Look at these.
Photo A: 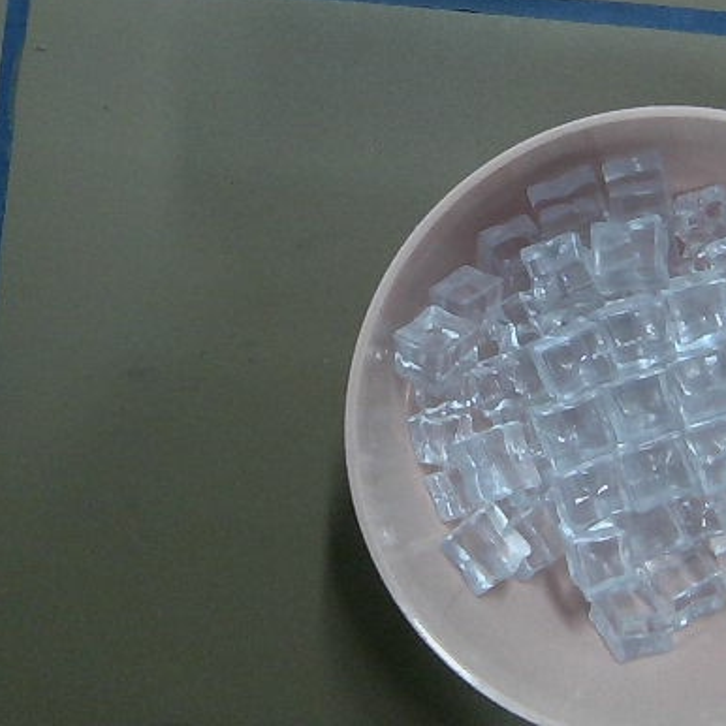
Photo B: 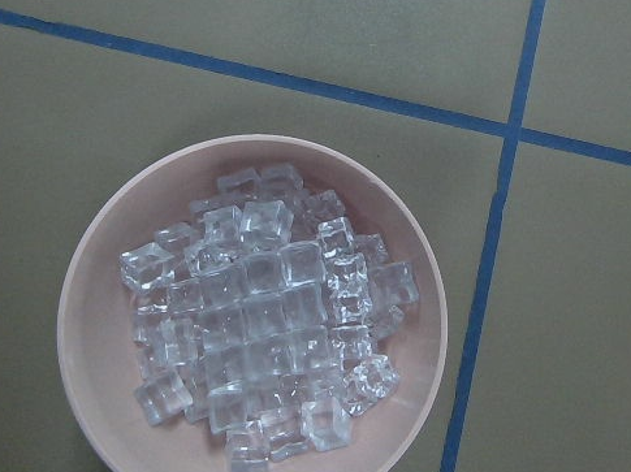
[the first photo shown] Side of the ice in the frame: right.
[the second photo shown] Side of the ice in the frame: left.
